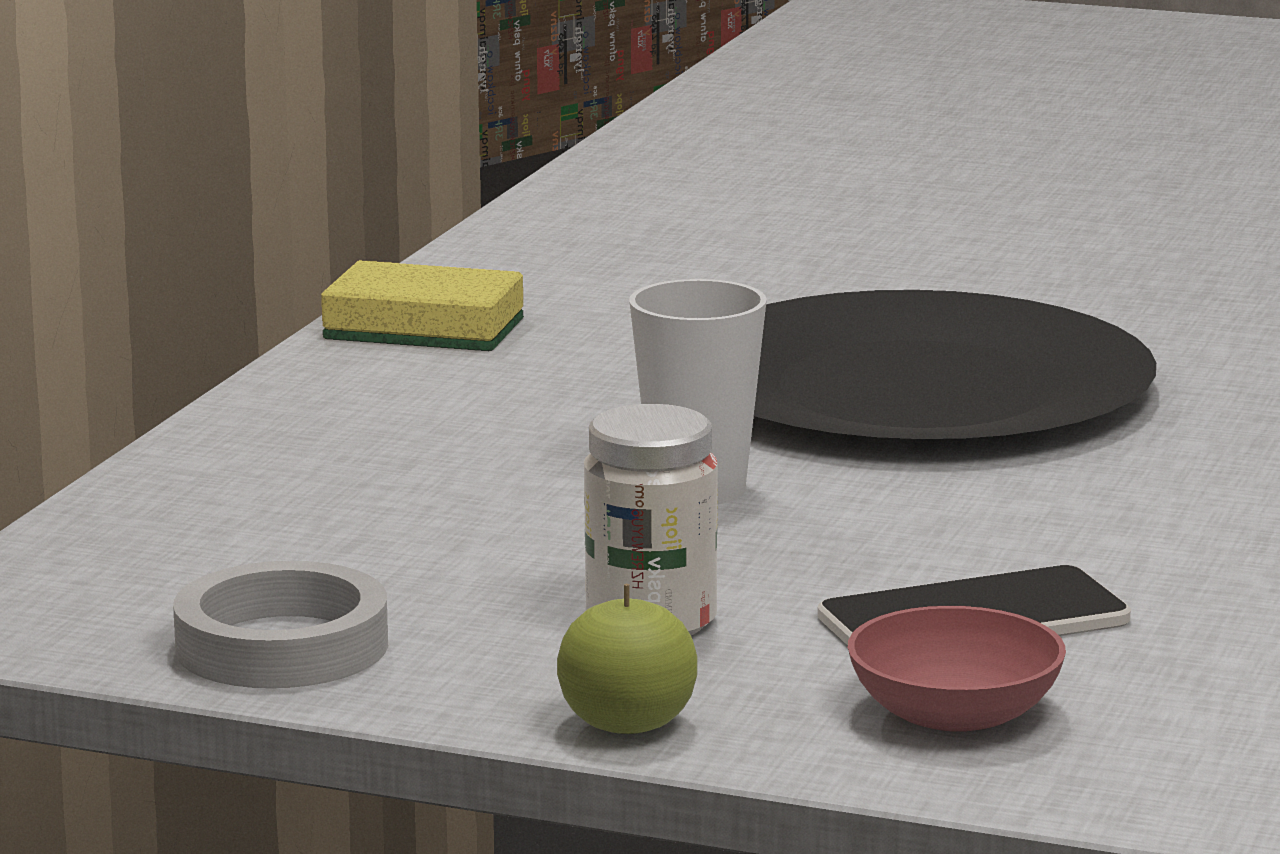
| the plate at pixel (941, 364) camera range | 2.2 metres. |
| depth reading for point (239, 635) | 1.7 metres. |
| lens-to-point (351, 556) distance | 1.9 metres. |
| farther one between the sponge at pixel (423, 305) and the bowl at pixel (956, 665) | The sponge. |
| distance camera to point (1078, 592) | 1.8 metres. |
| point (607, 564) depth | 1.8 metres. |
